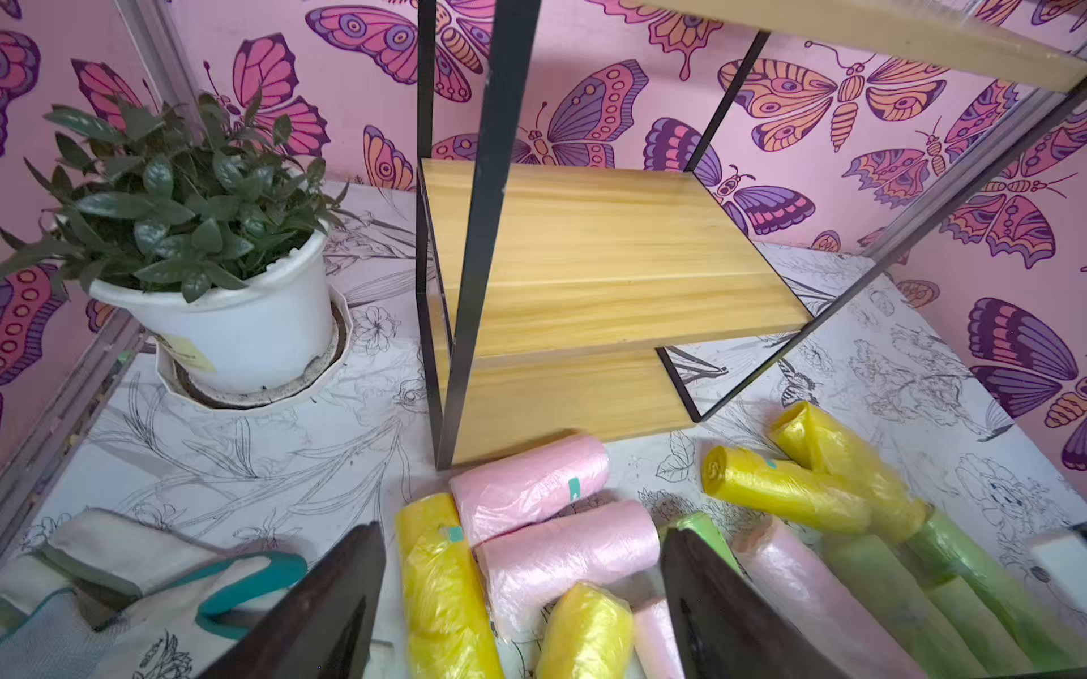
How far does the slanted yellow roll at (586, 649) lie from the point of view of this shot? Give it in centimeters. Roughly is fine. 25 centimeters or so.
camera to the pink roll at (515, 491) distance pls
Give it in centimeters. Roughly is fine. Estimated at 31 centimeters.
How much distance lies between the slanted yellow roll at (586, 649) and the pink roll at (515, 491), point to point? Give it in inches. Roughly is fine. It's about 4 inches.
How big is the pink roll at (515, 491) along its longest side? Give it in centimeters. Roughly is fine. Looks like 14 centimeters.
